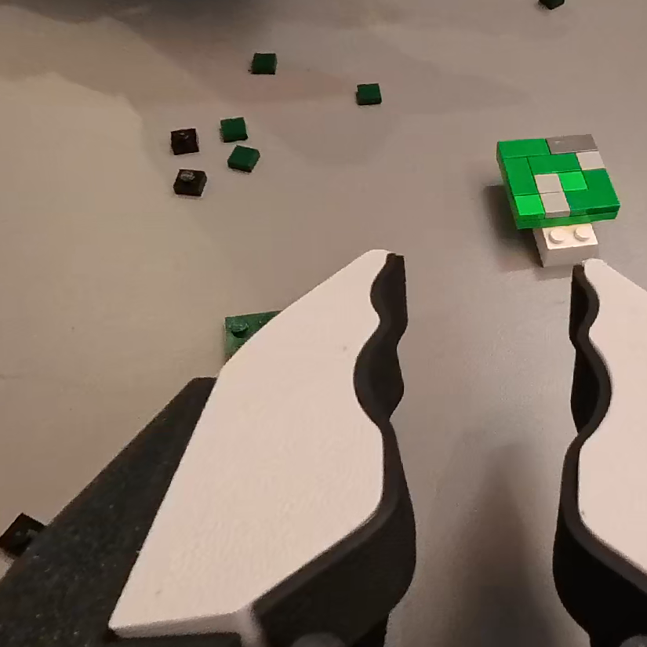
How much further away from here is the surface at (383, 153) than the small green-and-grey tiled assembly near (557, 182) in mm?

36

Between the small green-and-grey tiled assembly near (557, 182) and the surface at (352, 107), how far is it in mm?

85

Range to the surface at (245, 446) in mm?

87

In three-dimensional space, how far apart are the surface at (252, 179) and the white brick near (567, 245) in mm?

106

